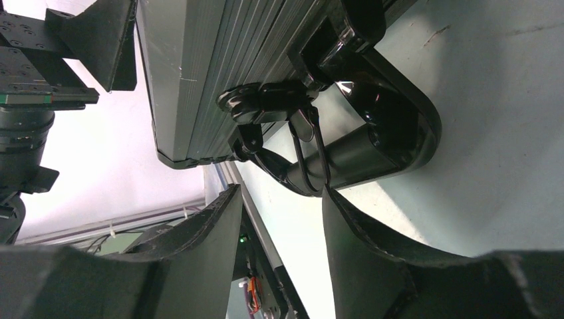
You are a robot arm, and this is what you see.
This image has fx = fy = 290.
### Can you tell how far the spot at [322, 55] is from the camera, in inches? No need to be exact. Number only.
4

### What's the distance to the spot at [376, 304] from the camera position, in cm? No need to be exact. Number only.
7

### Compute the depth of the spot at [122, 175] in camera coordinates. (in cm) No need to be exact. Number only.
60

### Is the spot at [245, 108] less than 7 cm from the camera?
No

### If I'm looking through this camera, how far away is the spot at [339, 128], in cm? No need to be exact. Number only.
17

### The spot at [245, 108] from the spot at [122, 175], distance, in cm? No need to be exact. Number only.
56

